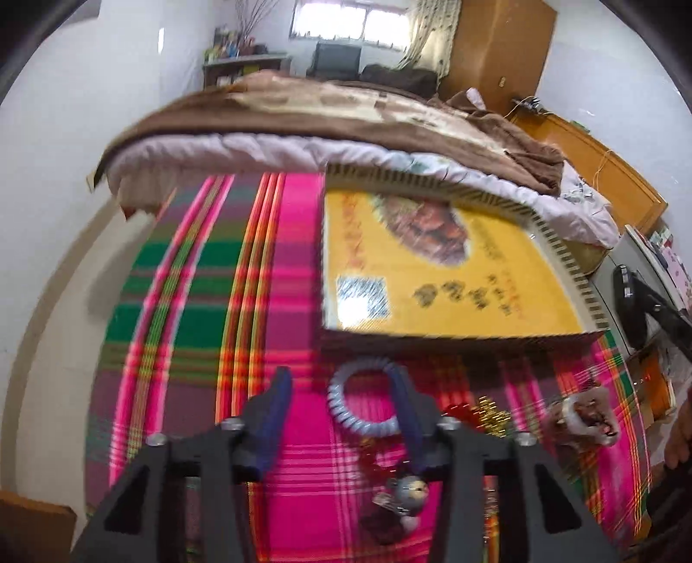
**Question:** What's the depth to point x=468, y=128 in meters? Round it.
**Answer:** Around 1.10 meters

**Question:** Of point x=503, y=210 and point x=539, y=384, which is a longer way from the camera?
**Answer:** Point x=503, y=210

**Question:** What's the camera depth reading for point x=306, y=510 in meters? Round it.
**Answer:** Around 0.11 meters

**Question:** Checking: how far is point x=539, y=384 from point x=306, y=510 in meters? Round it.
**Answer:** Around 0.20 meters

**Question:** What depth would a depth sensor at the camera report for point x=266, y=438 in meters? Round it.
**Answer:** Around 0.07 meters

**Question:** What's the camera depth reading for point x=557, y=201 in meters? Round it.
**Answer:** Around 0.66 meters

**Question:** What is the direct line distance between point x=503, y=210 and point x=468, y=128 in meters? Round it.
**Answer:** Around 1.20 meters

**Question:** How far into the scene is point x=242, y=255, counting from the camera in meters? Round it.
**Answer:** Around 0.22 meters

